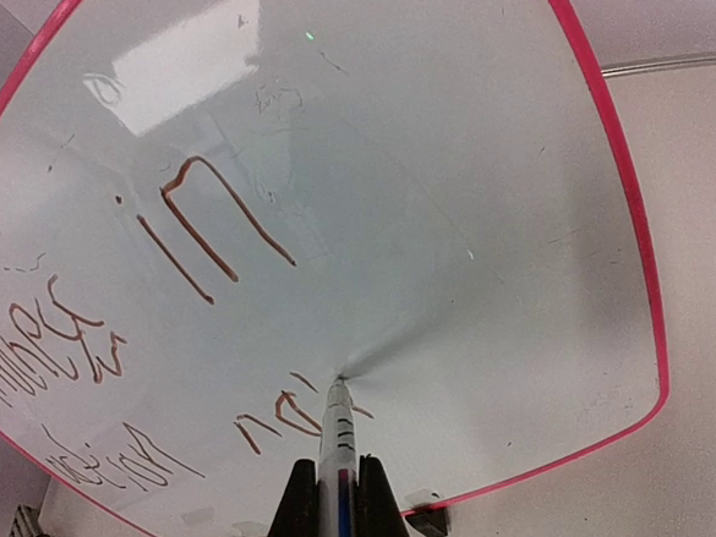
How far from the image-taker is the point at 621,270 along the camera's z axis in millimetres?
135

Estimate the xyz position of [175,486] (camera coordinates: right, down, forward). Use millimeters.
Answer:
(-120, 146, 237)

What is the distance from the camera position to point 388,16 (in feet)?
0.319

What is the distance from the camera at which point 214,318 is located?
0.502 ft

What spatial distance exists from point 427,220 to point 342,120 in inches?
1.58

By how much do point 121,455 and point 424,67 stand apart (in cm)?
26.9

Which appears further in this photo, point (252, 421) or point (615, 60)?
point (615, 60)

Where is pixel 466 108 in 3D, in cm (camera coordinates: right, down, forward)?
(3.1, -4.4, 10.9)

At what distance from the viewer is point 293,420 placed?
7.30 inches

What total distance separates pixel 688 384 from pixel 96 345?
1.071 feet

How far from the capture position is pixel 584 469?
210 mm

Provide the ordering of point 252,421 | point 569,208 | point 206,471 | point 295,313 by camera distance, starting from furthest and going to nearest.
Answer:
point 206,471, point 252,421, point 295,313, point 569,208

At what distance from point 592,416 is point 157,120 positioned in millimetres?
227

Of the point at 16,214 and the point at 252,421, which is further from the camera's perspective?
the point at 252,421

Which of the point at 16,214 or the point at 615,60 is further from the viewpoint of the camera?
the point at 615,60

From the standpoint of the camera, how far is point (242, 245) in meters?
0.135

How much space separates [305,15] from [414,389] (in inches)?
5.63

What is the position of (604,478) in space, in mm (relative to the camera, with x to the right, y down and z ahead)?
(147, 124, 200)

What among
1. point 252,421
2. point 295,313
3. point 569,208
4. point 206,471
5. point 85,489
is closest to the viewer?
point 569,208

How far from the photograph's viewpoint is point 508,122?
111mm

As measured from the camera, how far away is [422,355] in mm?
159

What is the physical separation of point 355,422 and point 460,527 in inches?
4.96

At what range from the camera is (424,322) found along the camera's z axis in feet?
0.493
